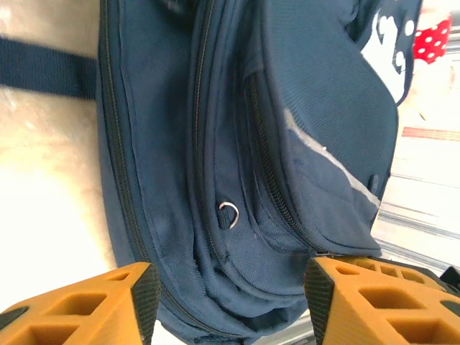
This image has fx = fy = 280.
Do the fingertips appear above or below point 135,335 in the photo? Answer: Above
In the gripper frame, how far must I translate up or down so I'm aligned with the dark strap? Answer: 57 millimetres up
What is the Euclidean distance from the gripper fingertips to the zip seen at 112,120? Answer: 85 millimetres
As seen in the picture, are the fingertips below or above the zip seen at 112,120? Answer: Below
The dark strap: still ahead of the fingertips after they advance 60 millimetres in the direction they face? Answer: Yes
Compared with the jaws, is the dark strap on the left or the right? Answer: Left
